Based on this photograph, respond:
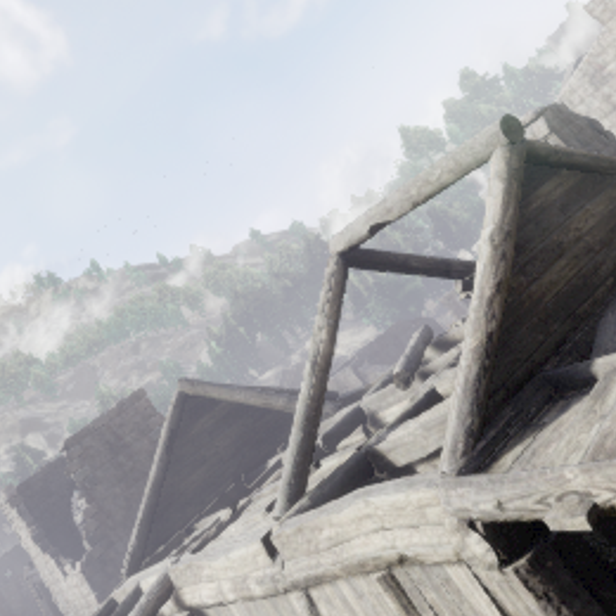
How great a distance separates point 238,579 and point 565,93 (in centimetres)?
2513

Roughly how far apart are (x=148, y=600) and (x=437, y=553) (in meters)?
8.51

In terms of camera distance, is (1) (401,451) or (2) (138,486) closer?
(1) (401,451)

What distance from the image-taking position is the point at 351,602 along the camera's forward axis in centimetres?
1167

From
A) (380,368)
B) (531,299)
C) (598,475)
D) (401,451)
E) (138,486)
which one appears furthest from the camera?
(380,368)

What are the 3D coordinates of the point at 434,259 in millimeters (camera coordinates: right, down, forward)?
(2468, -1154, 16830)

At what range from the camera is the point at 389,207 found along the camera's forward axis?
45.4 ft

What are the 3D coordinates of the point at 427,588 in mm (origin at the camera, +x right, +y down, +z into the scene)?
(1239, 3177, 10283)

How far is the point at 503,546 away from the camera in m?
8.86

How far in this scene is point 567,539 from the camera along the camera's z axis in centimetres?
926

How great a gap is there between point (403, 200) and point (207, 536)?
27.9 feet

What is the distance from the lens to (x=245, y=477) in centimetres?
2281

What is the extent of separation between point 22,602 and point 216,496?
2350 inches

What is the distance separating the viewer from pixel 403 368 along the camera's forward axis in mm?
18273

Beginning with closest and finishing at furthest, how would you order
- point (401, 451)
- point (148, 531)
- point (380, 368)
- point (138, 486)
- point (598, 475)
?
point (598, 475), point (401, 451), point (148, 531), point (138, 486), point (380, 368)

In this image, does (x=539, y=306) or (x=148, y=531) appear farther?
(x=148, y=531)

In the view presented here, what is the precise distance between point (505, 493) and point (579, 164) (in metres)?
6.00

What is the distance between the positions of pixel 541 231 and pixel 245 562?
23.4 feet

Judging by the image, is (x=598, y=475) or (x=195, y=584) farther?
(x=195, y=584)

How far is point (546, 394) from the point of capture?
10158 mm

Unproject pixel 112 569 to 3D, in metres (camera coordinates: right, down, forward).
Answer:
(-7.38, 9.32, 28.99)

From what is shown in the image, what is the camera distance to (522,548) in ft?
29.3

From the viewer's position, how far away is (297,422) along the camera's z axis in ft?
45.6
